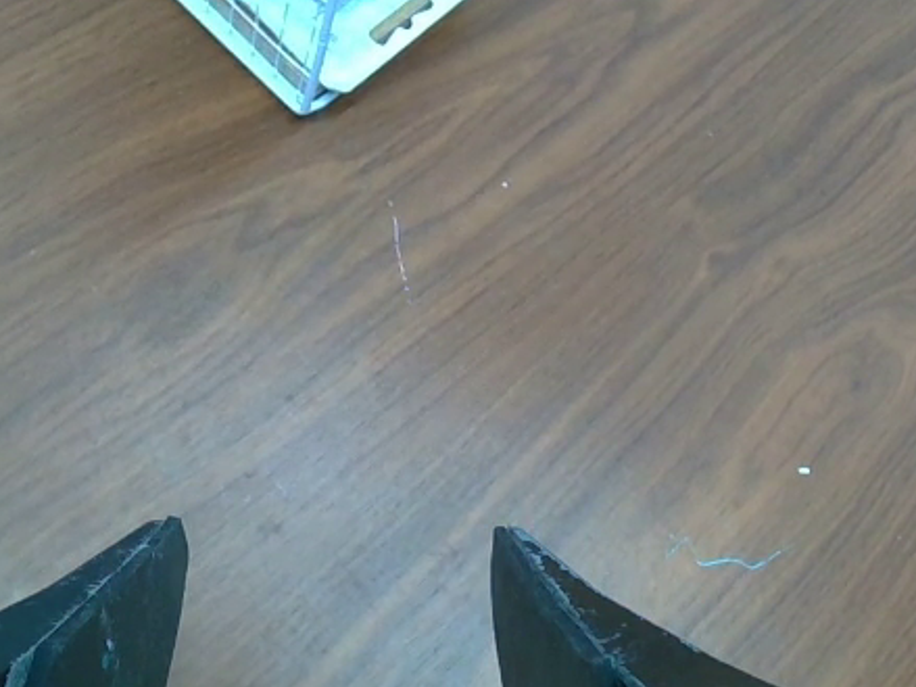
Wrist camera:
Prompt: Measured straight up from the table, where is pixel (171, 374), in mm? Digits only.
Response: 0

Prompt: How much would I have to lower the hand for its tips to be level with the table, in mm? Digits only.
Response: 140

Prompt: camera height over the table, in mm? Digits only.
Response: 287

